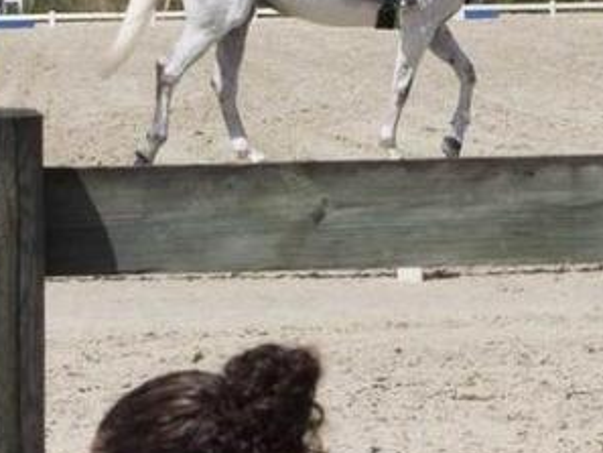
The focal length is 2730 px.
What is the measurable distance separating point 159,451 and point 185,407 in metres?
0.06

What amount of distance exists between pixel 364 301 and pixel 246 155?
363 cm

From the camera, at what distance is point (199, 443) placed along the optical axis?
3073 mm

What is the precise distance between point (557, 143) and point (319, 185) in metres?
12.3

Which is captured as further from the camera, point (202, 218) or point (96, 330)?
point (96, 330)

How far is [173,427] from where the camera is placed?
3076 millimetres

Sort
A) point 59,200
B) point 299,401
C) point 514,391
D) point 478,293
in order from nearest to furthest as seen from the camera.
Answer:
point 299,401, point 59,200, point 514,391, point 478,293

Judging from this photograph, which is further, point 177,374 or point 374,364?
point 374,364

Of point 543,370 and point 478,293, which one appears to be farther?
point 478,293

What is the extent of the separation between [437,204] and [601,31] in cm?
3410

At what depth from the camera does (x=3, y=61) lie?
104 ft

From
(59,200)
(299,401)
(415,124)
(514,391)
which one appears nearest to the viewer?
(299,401)

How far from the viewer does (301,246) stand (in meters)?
4.64

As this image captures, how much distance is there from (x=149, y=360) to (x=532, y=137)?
8430 mm

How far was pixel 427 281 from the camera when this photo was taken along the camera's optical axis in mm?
11288

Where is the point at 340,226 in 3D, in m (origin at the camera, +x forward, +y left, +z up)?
(4.65, -0.07, 0.00)

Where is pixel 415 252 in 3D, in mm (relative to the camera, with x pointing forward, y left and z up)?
(4689, -195, -45)

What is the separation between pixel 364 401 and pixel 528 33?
29816mm

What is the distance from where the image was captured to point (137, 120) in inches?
778

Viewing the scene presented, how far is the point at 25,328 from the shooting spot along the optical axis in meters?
4.26

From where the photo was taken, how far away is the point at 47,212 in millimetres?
4450

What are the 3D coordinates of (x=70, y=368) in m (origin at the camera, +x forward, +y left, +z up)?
(9.15, 0.78, -0.48)

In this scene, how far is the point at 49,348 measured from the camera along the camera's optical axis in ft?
31.6
